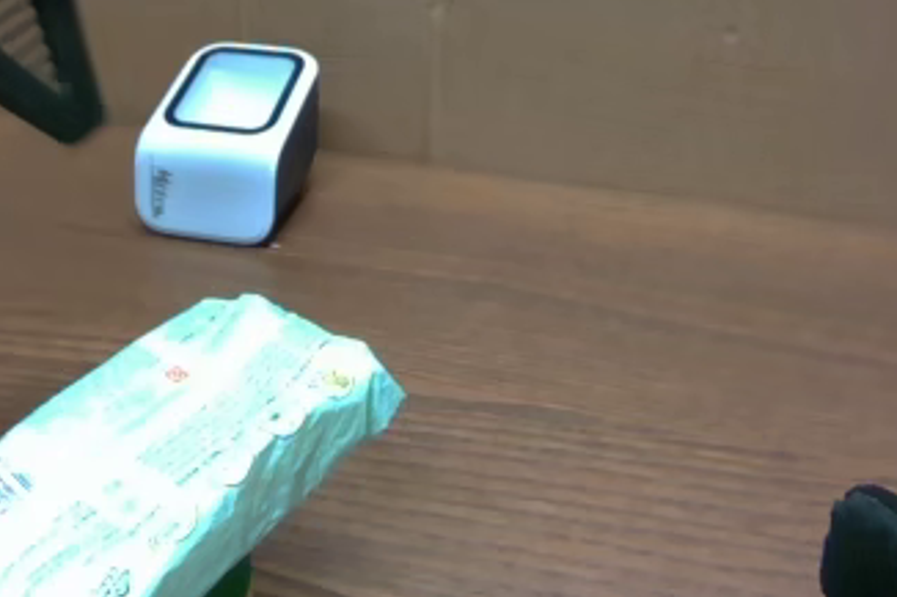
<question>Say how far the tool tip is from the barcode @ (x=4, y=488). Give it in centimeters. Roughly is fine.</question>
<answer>14 centimeters</answer>
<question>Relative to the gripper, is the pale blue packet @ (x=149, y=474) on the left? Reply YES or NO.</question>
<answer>YES</answer>
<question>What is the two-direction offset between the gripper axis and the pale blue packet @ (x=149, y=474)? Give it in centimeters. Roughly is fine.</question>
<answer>left: 6 centimeters and down: 7 centimeters</answer>
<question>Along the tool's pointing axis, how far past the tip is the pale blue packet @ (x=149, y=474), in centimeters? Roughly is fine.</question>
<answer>9 centimeters</answer>
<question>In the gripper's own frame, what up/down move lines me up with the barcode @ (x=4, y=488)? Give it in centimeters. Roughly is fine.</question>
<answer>down: 7 centimeters</answer>
